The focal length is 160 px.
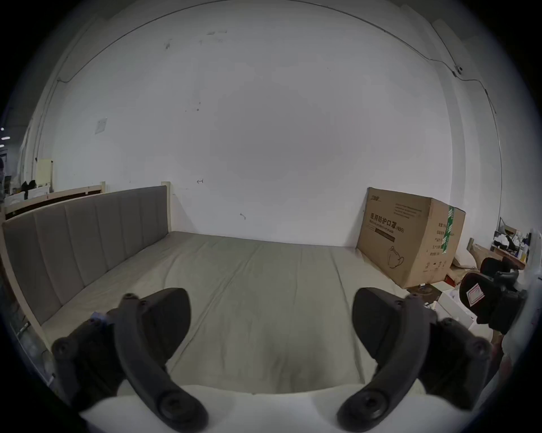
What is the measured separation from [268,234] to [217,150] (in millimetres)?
698

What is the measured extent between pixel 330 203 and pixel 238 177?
0.683 m

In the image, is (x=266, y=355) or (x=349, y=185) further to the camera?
(x=349, y=185)

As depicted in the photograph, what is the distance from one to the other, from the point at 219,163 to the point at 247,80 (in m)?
0.670

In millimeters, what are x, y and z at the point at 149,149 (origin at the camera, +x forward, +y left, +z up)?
(974, 980, 549)

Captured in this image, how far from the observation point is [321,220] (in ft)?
3.760

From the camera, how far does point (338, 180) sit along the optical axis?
1.079m

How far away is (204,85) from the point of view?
0.879 metres

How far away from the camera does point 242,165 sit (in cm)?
104.3

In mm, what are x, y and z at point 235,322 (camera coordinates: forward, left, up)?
(425, 113, -327)

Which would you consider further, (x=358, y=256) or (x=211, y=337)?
(x=358, y=256)

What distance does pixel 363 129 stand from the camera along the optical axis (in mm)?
982

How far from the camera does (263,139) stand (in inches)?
39.50

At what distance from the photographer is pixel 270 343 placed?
1.183ft

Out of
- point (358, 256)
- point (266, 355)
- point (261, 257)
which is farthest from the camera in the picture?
point (358, 256)

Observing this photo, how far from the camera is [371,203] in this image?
3.437ft

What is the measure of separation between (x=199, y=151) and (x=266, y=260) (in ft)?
2.858

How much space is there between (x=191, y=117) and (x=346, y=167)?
1.205 metres

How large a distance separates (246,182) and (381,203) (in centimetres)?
94.4

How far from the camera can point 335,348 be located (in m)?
0.338

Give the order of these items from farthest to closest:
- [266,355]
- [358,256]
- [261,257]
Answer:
[358,256], [261,257], [266,355]

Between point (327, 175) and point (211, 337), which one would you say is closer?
point (211, 337)

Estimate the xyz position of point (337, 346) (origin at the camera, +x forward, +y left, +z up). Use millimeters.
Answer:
(347, -195, -381)
